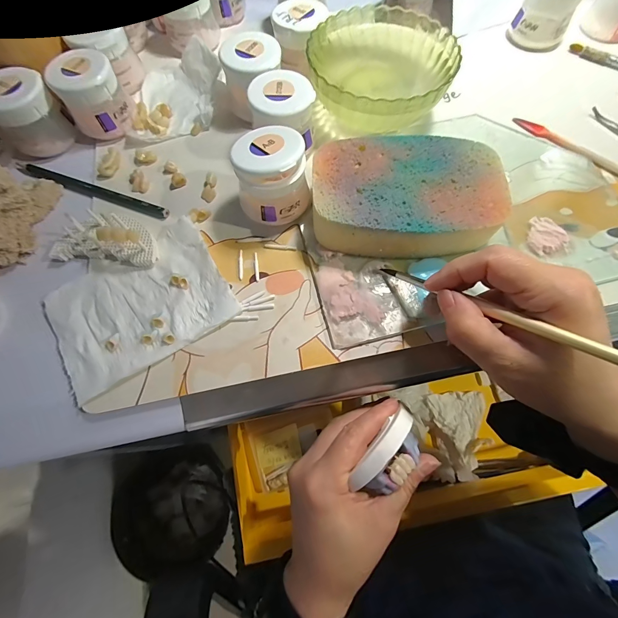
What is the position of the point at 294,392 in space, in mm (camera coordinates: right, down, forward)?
(-10, 56, 214)

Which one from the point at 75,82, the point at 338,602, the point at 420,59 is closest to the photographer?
the point at 338,602

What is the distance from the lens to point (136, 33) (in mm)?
331

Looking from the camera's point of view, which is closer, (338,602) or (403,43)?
(338,602)

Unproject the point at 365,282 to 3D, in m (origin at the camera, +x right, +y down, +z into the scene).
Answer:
(0.041, -0.019, 0.229)

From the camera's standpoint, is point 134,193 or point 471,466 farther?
point 471,466

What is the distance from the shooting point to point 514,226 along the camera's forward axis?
0.249 m

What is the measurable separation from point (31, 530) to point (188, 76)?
2.250 ft

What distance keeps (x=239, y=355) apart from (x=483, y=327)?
148mm

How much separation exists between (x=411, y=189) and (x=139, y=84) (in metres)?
0.289

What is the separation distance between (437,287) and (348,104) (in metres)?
0.164

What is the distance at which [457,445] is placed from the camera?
36.6 centimetres

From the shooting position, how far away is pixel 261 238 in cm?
24.9

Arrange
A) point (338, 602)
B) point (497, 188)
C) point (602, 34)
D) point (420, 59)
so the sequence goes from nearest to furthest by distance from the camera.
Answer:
point (338, 602) < point (497, 188) < point (420, 59) < point (602, 34)

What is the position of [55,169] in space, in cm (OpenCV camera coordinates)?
(-22.2, -12.2, 27.8)

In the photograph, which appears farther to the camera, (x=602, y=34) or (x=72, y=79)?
(x=602, y=34)

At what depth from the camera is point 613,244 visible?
0.797ft

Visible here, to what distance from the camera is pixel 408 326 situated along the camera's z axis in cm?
22.0

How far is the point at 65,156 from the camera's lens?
0.287 metres

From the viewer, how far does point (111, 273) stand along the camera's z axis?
240 millimetres

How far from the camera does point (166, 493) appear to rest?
2.603 feet

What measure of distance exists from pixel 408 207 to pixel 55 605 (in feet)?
2.698

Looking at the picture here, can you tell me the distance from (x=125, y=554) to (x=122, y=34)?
2.998 feet
